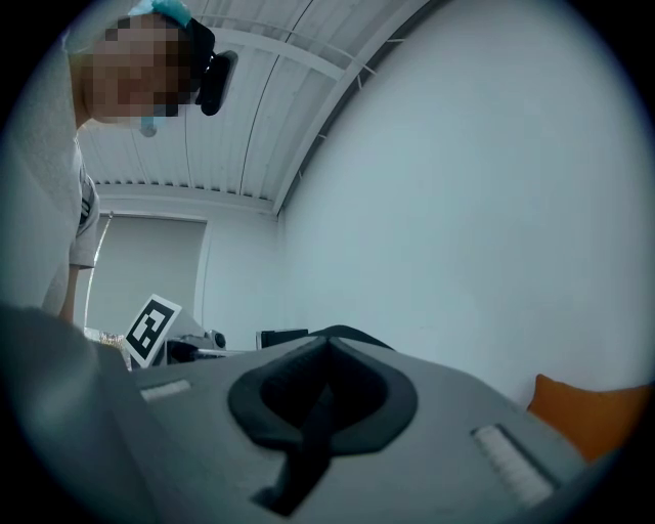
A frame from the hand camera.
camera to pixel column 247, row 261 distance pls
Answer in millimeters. Estimated at 1859 millimeters.
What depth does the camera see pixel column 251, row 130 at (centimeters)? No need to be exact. Around 121 centimeters.
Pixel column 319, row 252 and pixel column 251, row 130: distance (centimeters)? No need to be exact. Approximately 148 centimeters.
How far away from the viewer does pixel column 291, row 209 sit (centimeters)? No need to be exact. About 200 centimeters.
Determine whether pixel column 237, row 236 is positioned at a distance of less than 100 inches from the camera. Yes
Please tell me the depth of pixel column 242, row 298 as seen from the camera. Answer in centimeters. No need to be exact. Close to 167 centimeters.
